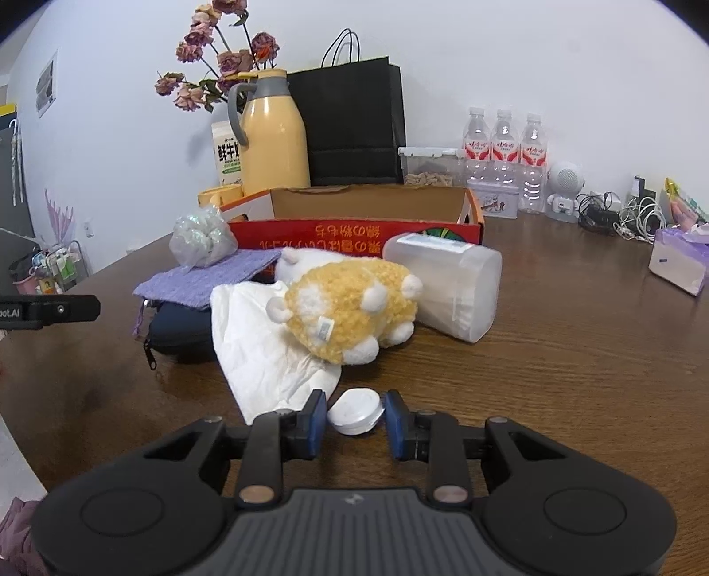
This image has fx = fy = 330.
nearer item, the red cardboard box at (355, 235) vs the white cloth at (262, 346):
white cloth
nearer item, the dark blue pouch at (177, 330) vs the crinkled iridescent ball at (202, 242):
dark blue pouch
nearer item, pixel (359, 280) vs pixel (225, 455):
pixel (225, 455)
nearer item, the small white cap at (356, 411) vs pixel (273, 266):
small white cap at (356, 411)
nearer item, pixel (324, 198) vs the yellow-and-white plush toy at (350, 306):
yellow-and-white plush toy at (350, 306)
